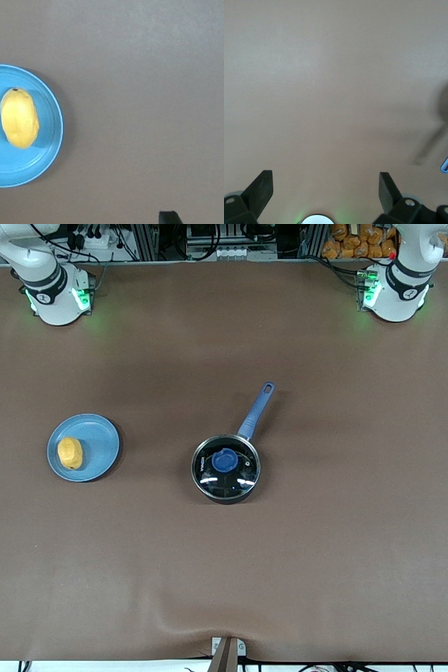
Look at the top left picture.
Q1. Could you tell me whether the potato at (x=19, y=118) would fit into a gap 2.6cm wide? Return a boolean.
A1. false

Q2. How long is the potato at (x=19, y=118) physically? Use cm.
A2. 9.0cm

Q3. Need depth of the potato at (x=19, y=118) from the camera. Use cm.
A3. 50.0cm

